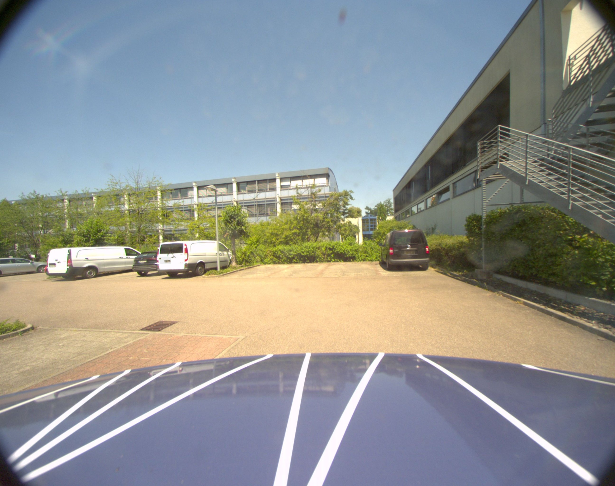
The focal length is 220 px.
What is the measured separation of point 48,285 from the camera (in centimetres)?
1185

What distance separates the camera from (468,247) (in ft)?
25.8

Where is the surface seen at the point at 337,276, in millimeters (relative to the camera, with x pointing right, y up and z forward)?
(1336, -1423, 10000)

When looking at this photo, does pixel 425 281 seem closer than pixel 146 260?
Yes

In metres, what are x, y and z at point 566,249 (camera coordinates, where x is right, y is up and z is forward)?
(4.74, -0.07, 3.98)

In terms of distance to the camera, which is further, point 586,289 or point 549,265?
point 549,265

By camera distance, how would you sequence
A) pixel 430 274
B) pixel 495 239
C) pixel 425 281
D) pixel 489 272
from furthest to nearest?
pixel 430 274, pixel 425 281, pixel 489 272, pixel 495 239

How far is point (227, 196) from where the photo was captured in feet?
94.2

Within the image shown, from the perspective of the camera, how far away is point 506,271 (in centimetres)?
566

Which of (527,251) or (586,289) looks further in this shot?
(527,251)

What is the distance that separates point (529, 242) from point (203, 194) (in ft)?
106

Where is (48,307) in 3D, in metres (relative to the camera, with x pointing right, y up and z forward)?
(-8.52, -2.04, 7.06)

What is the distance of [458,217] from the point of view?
524 inches

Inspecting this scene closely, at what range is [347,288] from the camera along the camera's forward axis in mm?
7428

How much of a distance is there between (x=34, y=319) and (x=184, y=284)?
4.37m

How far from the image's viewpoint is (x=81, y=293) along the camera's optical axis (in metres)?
8.98

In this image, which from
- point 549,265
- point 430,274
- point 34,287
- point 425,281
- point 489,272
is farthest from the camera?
point 34,287

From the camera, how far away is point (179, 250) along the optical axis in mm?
10551

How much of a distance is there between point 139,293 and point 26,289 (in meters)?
7.72

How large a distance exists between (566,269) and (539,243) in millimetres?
789

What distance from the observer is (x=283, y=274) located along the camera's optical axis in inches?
441

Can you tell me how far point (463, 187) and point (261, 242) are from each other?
47.3ft

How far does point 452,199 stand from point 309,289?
12221 millimetres
